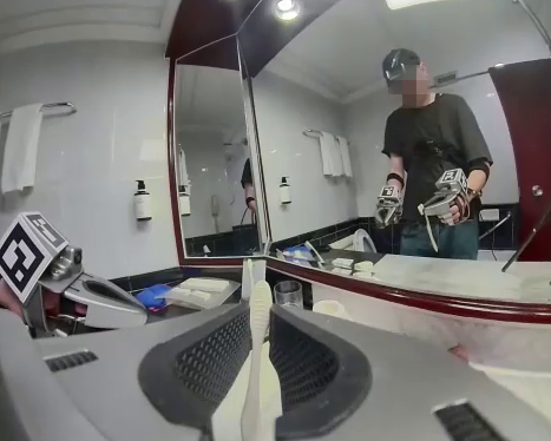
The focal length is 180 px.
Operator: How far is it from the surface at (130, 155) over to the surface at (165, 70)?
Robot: approximately 50.0 cm
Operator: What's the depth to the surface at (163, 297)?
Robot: approximately 54.5 cm
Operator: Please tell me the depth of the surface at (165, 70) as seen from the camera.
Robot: approximately 63.4 cm
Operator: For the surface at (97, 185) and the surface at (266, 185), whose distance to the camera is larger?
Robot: the surface at (266, 185)
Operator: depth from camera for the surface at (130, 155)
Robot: approximately 58.4 cm
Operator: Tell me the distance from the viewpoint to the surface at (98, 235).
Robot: approximately 51.2 cm
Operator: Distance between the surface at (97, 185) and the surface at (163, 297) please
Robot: approximately 52.2 cm
